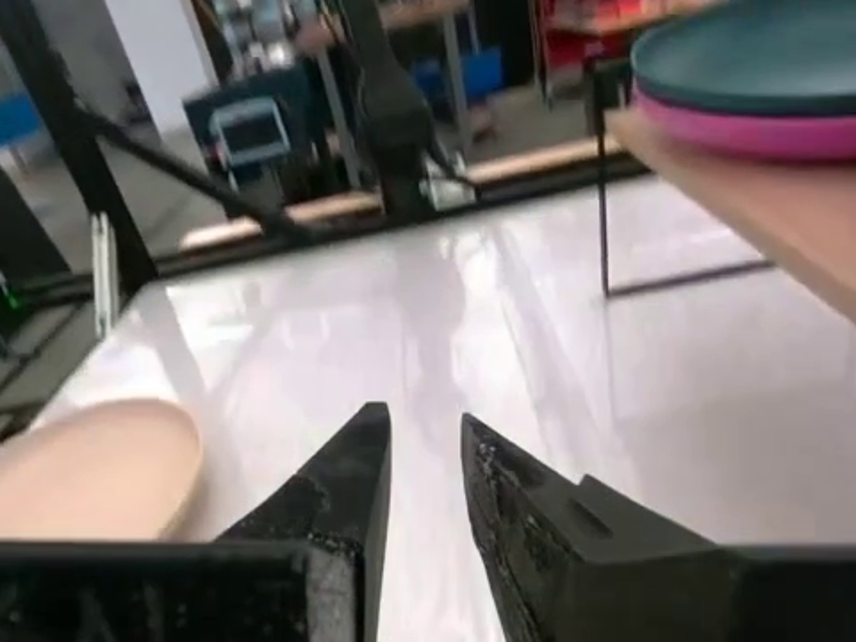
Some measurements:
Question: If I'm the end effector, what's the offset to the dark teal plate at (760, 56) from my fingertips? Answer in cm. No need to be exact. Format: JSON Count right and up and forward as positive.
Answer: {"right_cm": 21, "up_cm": 8, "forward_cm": 26}

